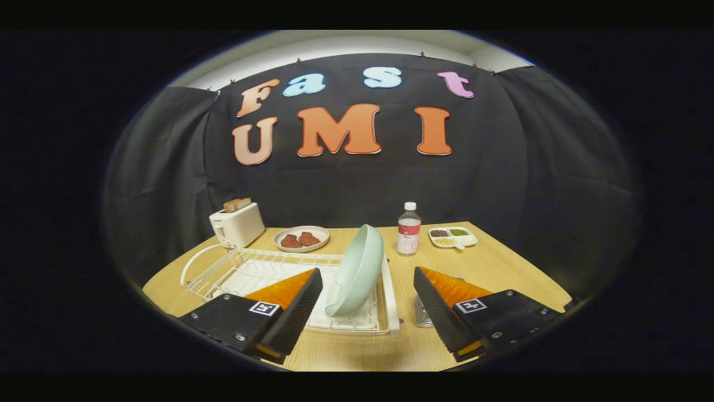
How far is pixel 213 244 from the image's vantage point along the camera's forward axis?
55.2 centimetres

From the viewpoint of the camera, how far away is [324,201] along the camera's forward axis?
0.76 meters

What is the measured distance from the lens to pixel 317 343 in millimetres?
208

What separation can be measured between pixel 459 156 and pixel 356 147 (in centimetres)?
42.7

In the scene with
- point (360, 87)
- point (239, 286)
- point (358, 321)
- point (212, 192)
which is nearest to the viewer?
point (358, 321)

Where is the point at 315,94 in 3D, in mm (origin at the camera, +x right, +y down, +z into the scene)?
(-195, -563, 625)

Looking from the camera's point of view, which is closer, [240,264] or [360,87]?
[240,264]

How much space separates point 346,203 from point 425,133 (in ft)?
1.52

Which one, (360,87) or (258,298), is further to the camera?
(360,87)

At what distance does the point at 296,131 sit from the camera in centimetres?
68.3

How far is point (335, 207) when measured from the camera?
0.76 meters

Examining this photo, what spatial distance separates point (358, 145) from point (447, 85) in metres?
0.53

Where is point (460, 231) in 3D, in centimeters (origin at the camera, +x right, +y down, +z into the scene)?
(36.0, 9.5, 58.6)

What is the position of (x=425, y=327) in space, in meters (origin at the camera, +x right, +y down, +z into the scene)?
(0.109, 0.227, 0.227)

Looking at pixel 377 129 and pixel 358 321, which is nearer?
pixel 358 321

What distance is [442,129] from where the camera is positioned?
0.63m

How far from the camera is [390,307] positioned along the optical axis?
18.5 centimetres

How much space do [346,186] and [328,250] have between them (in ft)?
1.05

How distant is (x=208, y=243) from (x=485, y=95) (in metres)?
1.45

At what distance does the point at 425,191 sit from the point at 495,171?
36.0 centimetres

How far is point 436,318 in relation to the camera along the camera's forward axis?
8.4 cm

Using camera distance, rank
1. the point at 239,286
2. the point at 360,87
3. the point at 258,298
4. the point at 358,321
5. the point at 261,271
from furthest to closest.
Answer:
the point at 360,87, the point at 261,271, the point at 239,286, the point at 358,321, the point at 258,298

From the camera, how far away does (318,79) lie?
600 mm
